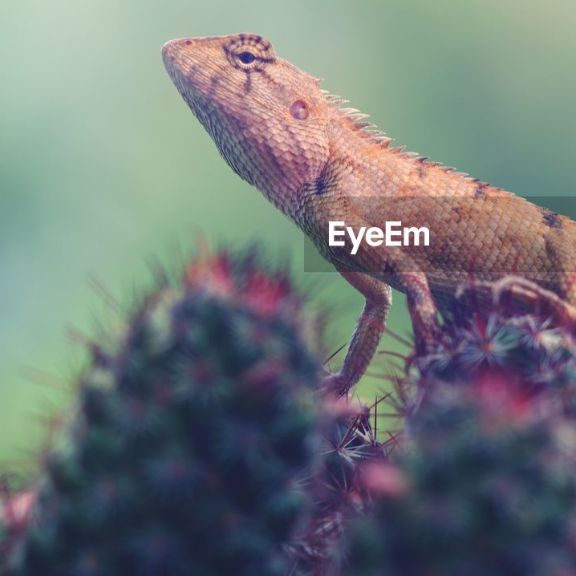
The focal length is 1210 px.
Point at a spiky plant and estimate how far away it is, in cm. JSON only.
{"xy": [188, 434], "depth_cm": 15.7}
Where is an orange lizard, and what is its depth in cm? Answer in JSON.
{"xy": [455, 214], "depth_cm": 23.1}
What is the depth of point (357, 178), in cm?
23.8
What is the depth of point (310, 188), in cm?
23.8
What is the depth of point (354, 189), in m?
0.236
